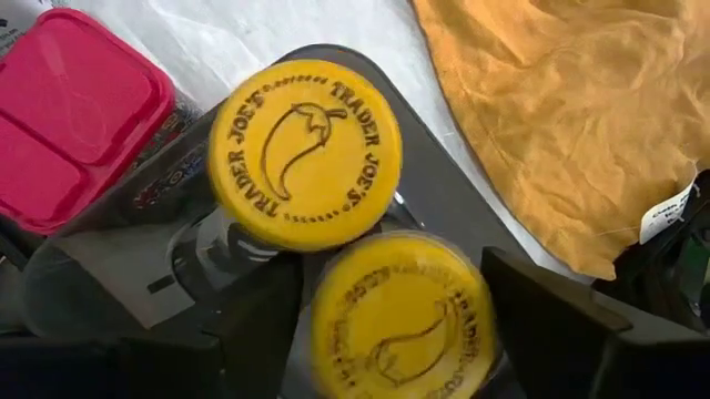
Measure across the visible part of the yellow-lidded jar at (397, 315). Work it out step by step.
Real size ≈ 4.2 cm
Edges: (313, 315), (492, 315)
Size in pixels = 492 - 313 = 179 px
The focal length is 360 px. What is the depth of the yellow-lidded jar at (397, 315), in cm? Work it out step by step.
Depth = focal length * real size / size in pixels = 360 * 4.2 / 179 = 8.4 cm
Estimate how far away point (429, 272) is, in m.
0.08
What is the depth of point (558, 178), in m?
0.22
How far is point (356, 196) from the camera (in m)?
0.08
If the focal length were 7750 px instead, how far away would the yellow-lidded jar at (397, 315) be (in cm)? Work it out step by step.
Depth = focal length * real size / size in pixels = 7750 * 4.2 / 179 = 181.8 cm
